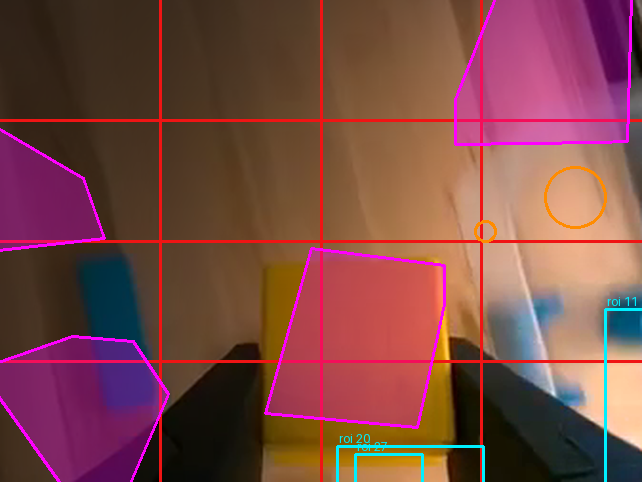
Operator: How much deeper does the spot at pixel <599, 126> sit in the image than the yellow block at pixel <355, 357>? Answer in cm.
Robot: approx. 31.4 centimeters
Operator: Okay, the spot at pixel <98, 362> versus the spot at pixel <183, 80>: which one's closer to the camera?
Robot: the spot at pixel <98, 362>
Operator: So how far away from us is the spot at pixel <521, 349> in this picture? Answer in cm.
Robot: approx. 33.3 centimeters
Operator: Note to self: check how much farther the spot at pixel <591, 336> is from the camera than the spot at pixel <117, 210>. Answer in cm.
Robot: approx. 6.4 centimeters
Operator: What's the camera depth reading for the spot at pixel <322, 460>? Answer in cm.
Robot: approx. 9.6 centimeters
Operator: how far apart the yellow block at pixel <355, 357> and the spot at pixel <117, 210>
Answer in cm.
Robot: approx. 25.2 centimeters
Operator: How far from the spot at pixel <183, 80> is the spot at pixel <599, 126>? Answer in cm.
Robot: approx. 26.3 centimeters
